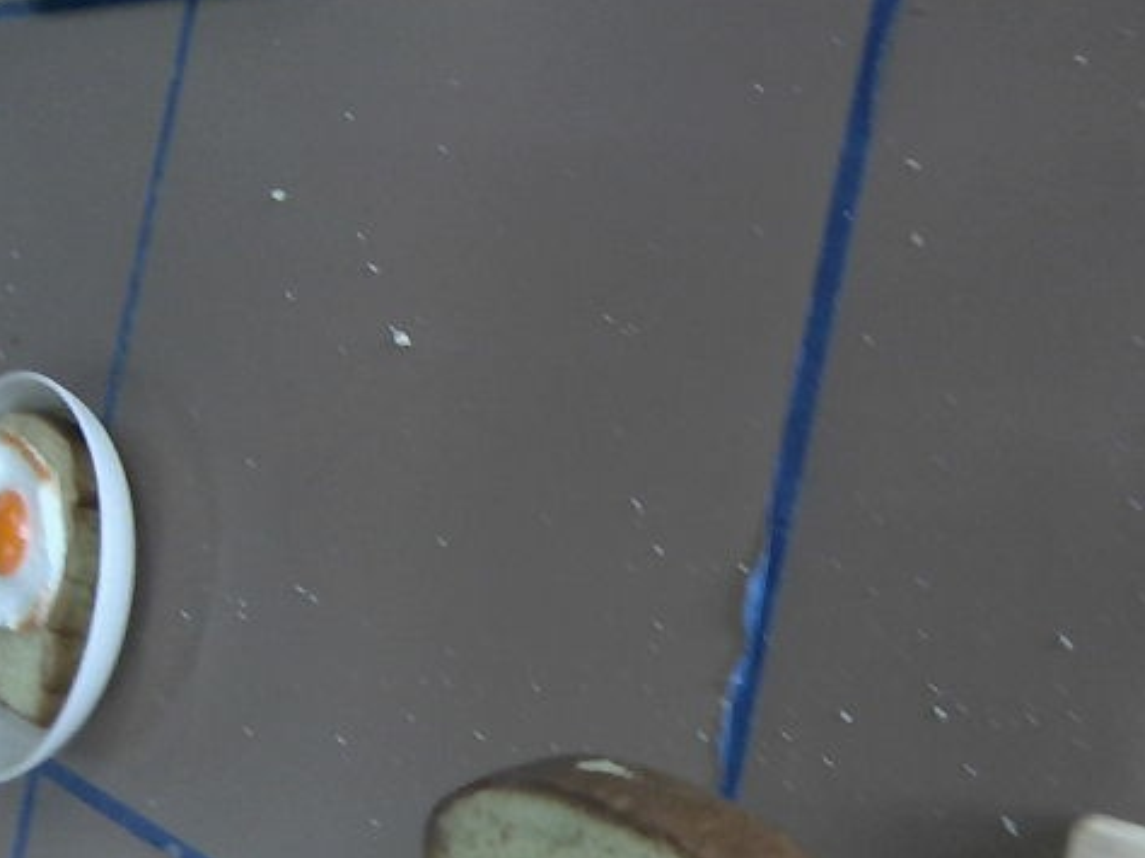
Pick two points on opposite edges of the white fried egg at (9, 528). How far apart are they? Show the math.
Physical span ≈ 9.4 cm
Edges: (9, 433), (9, 627)
Span in the image = 627 - 433 = 194 px
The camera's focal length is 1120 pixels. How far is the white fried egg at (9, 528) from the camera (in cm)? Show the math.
Depth = focal length · physical span / span in the image = 1120 · 9.4 / 194 = 54.3 cm
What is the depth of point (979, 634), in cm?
31.4
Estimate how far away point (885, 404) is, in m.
0.337
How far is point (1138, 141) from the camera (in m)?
0.305
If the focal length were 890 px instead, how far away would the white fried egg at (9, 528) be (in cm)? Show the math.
Depth = focal length · physical span / span in the image = 890 · 9.4 / 194 = 43.1 cm
